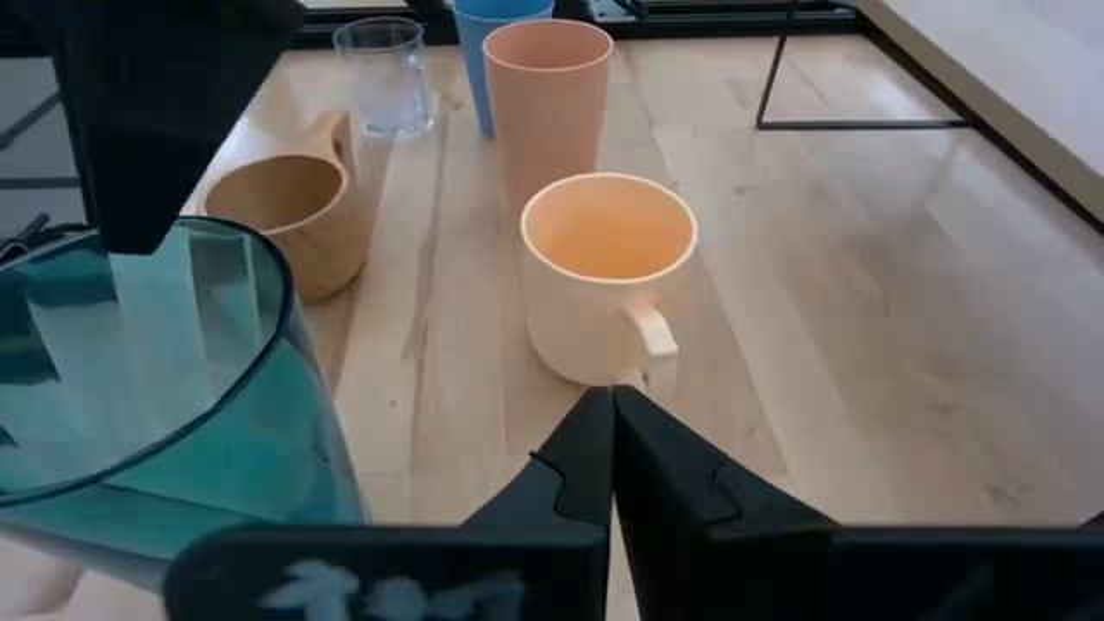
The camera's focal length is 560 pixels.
What's the grasp width for the mug at pixel (608, 225)? Measure in cm. Answer in JSON.
Answer: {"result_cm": 7.1}
Which lies at a shorter distance from the camera: the mug at pixel (608, 225) or the wooden cup at pixel (294, 195)? Answer in JSON.
Answer: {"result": "mug"}
Give me a length estimate for the mug at pixel (608, 225). Measure in cm. Answer in JSON.
Answer: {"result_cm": 11.3}
The mug at pixel (608, 225) and the wooden cup at pixel (294, 195): distance? Measure in cm. Answer in JSON.
Answer: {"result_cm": 21.6}
